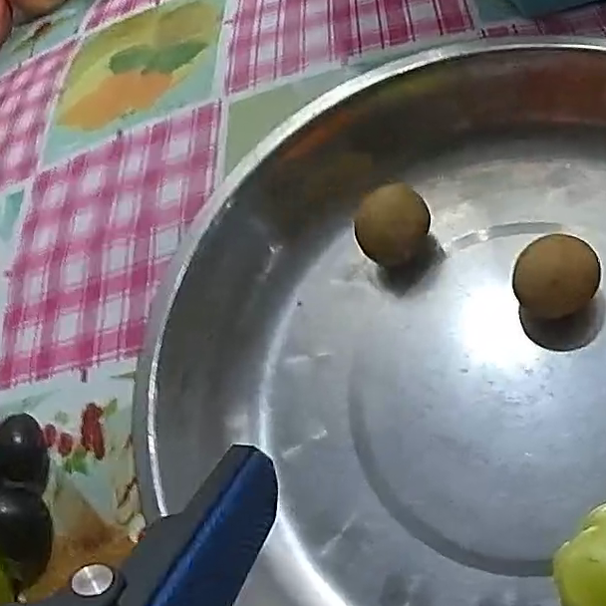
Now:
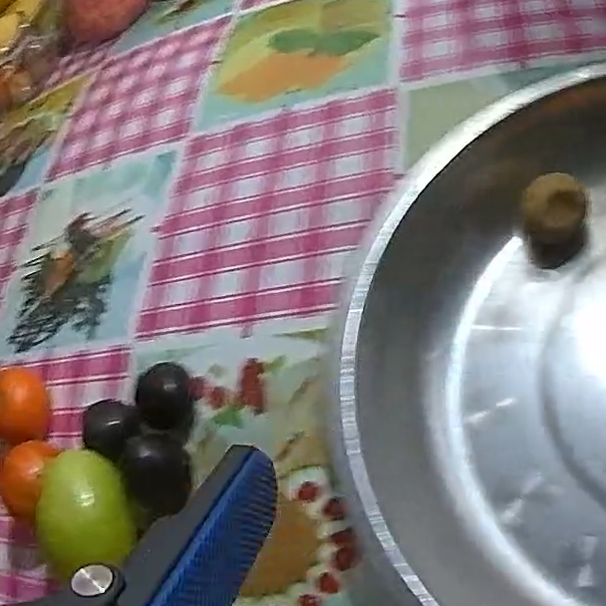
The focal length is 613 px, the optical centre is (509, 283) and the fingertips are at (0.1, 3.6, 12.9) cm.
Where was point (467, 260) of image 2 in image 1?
[277, 284]
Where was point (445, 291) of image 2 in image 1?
[253, 320]
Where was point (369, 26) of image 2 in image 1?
[200, 36]
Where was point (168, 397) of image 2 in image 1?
[18, 449]
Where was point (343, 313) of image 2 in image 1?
[151, 352]
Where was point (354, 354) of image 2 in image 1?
[155, 396]
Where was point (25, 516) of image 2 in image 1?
out of view
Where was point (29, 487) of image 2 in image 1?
out of view
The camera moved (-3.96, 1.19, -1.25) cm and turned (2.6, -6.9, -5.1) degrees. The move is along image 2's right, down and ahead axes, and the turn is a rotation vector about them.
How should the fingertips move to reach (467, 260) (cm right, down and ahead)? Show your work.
In image 1: (277, 284)
Lens distortion: too large to triangulate
Depth by eye ~ 21.4 cm
Right of the camera = (x - centre x) * depth / focal length = (467 - 509) * 21.4 / 613 = -1.5 cm
Down from the camera = (y - centre y) * depth / focal length = (260 - 283) * 21.4 / 613 = -0.8 cm
Offset = (right, down, depth) - fingertips = (-1.5, -0.8, 21.4) - (0.1, 3.6, 12.9) = (-1.6, -4.4, 8.5) cm
Between the fingers? no
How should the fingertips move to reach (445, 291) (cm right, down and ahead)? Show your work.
In image 1: (253, 320)
Lens distortion: too large to triangulate
Depth by eye ~ 20.7 cm
Right of the camera = (x - centre x) * depth / focal length = (445 - 509) * 20.7 / 613 = -2.2 cm
Down from the camera = (y - centre y) * depth / focal length = (291 - 283) * 20.7 / 613 = 0.3 cm
Offset = (right, down, depth) - fingertips = (-2.2, 0.3, 20.7) - (0.1, 3.6, 12.9) = (-2.3, -3.3, 7.8) cm
Between the fingers? no
